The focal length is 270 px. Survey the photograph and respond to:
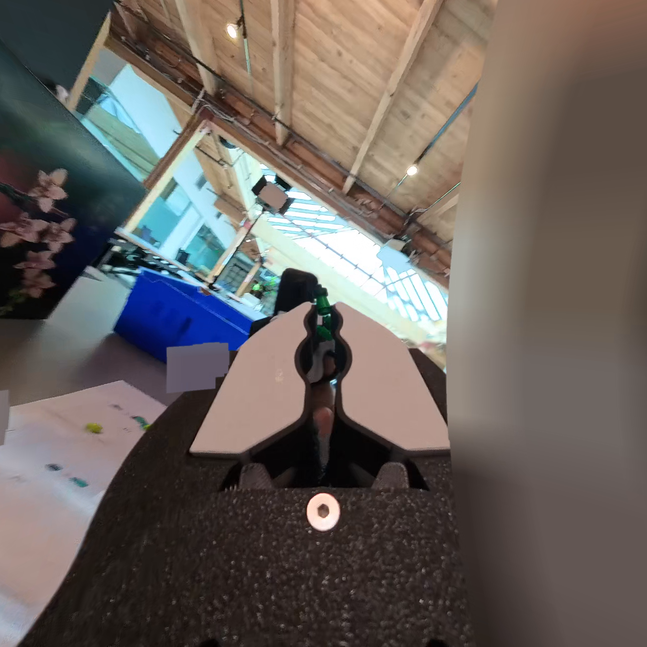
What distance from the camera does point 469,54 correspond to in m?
2.166

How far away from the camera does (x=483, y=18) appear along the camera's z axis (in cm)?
194.9

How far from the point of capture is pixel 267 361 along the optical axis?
90 millimetres

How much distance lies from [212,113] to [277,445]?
540.0 centimetres

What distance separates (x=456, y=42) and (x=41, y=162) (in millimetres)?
3131

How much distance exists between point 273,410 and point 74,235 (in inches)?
13.10

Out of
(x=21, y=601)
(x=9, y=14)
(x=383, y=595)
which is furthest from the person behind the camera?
(x=9, y=14)

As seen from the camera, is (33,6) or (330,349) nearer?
(330,349)

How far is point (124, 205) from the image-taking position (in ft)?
1.010

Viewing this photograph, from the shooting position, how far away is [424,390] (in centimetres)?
7.9

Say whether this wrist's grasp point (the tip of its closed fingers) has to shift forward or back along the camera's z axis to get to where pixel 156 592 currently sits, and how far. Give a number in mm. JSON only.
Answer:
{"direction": "back", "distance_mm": 103}

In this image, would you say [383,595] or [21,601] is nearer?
[383,595]

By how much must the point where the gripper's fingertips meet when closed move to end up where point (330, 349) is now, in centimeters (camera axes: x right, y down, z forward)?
(0.5, 2.9, 6.0)

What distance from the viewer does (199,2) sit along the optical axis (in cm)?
297.1

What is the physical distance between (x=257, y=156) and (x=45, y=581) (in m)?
5.016

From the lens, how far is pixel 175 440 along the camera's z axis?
6.7 centimetres

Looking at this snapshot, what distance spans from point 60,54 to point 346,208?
432.1 cm

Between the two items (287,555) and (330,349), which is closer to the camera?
(287,555)

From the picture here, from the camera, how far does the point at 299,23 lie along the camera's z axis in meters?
2.663

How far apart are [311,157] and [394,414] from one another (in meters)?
4.929

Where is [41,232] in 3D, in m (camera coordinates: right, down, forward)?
(-0.254, -0.082, 0.245)

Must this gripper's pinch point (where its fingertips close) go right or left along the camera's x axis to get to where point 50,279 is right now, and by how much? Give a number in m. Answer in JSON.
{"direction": "left", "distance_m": 0.283}

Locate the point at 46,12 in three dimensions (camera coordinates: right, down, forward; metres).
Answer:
(-0.278, -0.313, 0.273)

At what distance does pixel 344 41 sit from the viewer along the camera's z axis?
258.8 cm

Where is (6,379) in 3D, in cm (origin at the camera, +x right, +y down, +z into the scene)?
(-22.7, 4.0, 19.4)

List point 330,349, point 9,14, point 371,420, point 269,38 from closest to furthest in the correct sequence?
point 371,420 → point 330,349 → point 9,14 → point 269,38

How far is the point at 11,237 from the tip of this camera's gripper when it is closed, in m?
0.279
